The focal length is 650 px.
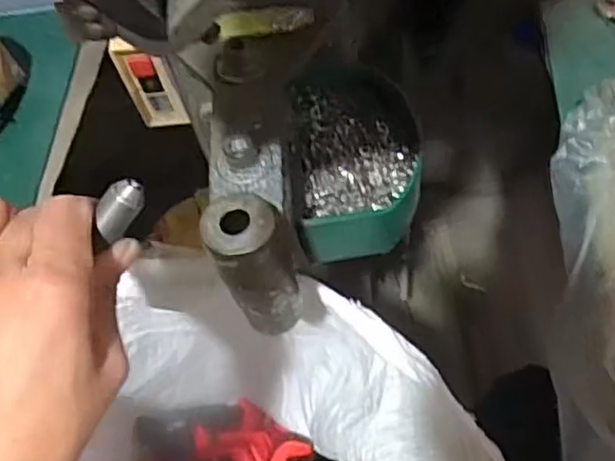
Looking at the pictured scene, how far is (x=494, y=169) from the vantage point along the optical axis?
4.169 feet

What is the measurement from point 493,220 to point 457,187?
3.93 inches

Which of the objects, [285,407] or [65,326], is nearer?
[65,326]

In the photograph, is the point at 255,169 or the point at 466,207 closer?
the point at 255,169

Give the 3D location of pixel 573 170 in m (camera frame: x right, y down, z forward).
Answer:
(0.192, -0.043, 0.463)

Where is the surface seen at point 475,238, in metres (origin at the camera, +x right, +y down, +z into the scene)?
(0.348, 0.017, 1.343)

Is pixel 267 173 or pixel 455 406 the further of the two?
pixel 455 406

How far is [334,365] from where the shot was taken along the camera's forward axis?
2.171 feet

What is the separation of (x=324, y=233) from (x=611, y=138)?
226 mm

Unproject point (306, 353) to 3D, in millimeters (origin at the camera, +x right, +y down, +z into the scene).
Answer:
(-1, 127, 678)

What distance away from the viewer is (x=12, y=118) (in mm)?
591

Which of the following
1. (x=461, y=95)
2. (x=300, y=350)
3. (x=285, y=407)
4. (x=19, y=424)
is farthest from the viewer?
(x=461, y=95)

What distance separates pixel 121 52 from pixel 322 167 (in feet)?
0.665

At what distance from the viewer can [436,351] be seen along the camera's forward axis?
1.151m

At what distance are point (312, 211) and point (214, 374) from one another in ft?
1.437

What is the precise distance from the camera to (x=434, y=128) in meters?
1.323

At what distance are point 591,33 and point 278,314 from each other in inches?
15.24

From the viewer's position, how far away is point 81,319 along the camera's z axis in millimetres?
251

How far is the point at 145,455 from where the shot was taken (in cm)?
76.3

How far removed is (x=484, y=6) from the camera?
1.172 meters

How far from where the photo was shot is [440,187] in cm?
134.7

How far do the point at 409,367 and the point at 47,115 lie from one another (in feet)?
1.265

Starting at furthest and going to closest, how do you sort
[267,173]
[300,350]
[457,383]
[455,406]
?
[457,383] > [300,350] > [455,406] > [267,173]
